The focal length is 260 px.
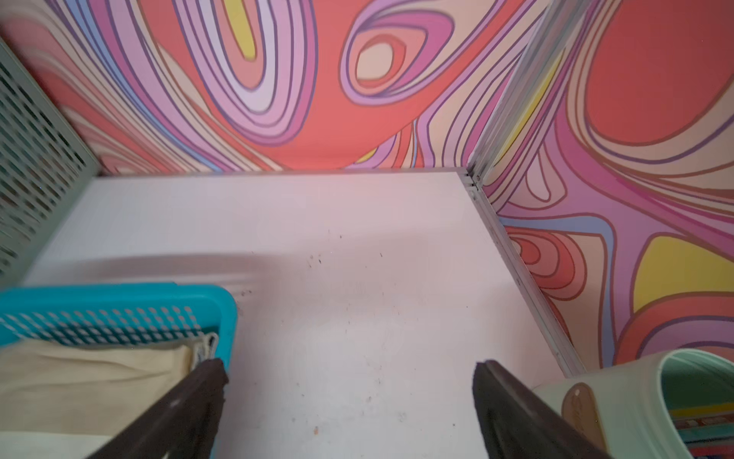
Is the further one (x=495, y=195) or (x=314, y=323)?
(x=495, y=195)

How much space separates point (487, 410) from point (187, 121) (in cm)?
53.3

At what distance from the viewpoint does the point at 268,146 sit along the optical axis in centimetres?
49.3

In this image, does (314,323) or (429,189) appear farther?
(429,189)

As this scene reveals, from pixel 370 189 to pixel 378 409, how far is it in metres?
0.349

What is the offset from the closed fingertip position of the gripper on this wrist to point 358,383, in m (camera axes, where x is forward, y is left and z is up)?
(0.213, -0.003, -0.122)

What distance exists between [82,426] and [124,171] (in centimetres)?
39.5

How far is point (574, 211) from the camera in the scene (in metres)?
0.379

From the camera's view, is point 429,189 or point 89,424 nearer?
point 89,424

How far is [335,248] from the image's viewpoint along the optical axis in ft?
1.382

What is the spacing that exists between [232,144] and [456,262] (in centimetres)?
44.6

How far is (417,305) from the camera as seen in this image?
0.375 meters

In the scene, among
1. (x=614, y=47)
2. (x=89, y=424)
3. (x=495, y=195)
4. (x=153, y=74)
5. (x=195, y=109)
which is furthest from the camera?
(x=495, y=195)

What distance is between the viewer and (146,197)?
17.31 inches

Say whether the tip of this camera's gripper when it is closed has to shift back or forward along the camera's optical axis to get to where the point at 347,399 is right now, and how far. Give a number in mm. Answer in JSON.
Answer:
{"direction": "forward", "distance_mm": 202}

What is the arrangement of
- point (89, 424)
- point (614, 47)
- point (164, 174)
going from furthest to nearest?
point (164, 174) → point (614, 47) → point (89, 424)

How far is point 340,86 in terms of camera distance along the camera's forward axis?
439mm

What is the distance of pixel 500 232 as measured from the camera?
49.0cm

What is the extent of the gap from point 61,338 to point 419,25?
0.596 m

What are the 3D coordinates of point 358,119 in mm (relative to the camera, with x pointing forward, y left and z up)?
(486, -6, 194)

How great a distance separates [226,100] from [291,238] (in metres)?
0.238

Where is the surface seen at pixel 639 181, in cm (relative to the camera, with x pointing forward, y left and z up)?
(29.9, -33.2, 5.1)

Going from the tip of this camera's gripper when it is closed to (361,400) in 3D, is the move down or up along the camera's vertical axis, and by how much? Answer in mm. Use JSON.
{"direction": "down", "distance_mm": 134}

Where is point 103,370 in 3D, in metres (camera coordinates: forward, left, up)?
(0.289, 0.283, -0.149)

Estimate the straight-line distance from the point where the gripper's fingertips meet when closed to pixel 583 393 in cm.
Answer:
26.3

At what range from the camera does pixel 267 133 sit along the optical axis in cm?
47.5

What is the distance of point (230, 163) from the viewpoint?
0.503 m
